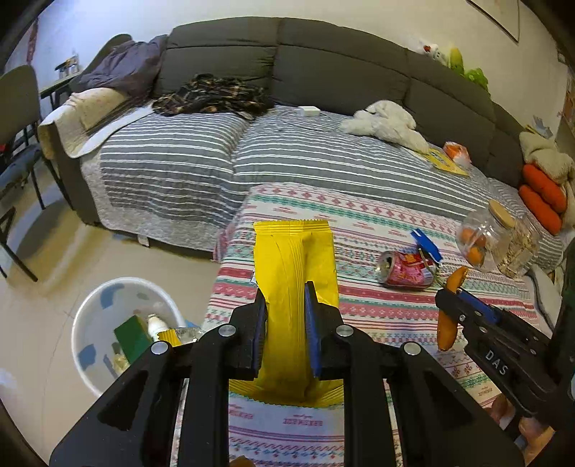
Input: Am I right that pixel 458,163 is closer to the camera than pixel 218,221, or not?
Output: Nope
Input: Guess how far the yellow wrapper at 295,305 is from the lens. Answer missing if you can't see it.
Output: Depth: 10.8 cm.
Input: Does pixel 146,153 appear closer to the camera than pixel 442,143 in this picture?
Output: Yep
